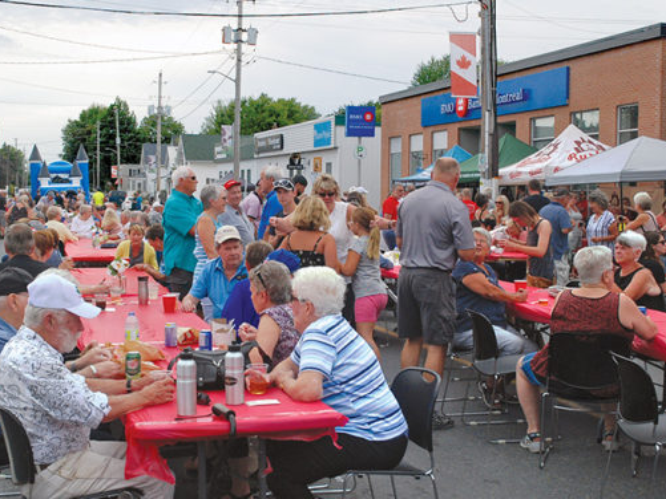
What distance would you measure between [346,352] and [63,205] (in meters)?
35.4

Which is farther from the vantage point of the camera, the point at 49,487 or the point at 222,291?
the point at 222,291

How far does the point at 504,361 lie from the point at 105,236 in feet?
31.2

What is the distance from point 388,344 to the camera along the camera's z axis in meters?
10.0

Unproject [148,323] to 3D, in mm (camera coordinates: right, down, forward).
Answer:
(-1545, 617, 6401)

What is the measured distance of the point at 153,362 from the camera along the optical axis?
15.8ft

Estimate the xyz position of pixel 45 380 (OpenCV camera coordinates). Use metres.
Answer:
(-1.33, 0.61, 3.53)

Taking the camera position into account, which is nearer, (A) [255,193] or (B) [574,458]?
(B) [574,458]

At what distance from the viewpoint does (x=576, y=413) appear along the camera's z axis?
6.95 metres

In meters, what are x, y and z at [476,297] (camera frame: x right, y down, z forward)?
(1.34, 0.45, 7.26)

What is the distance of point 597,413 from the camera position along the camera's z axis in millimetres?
6656

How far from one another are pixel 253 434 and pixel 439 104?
1128 inches

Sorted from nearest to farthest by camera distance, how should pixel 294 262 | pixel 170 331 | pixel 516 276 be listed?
pixel 170 331, pixel 294 262, pixel 516 276

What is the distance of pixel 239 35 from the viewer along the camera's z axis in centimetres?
3334

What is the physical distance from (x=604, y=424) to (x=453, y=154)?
18.9 meters

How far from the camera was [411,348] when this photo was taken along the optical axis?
6.90m

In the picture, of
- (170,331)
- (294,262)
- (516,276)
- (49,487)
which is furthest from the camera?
(516,276)

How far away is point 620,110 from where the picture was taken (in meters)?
21.7

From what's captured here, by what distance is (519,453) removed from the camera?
5832mm

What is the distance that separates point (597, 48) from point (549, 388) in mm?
18904

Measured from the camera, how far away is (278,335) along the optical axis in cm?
482

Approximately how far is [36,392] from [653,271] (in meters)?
6.34

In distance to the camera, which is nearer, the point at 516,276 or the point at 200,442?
the point at 200,442
